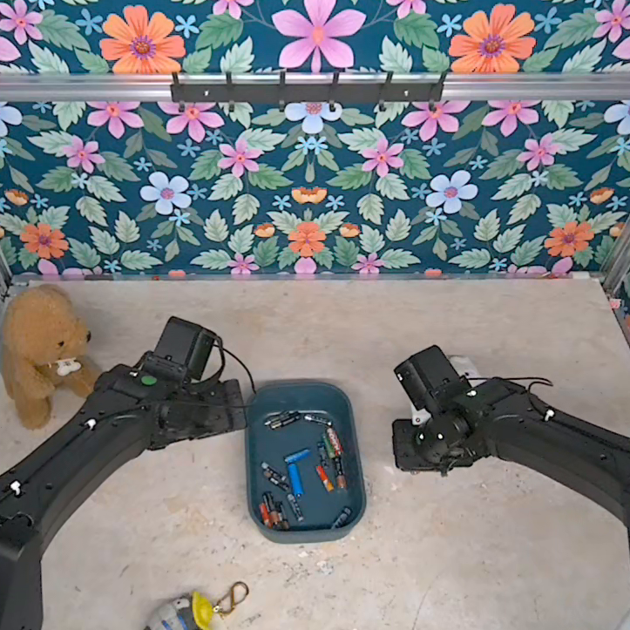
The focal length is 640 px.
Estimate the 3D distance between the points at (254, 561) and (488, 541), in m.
0.337
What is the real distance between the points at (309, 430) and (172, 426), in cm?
39.8
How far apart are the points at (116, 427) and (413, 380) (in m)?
0.367
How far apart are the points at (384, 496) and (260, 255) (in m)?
0.521
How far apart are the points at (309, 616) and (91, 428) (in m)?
0.452
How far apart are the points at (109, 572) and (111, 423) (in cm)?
40.0
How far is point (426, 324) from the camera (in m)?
1.166
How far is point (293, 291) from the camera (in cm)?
121.8
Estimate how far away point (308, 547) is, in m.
0.898
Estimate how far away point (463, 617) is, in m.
0.841
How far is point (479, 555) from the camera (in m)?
0.893
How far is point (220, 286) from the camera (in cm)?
122.9
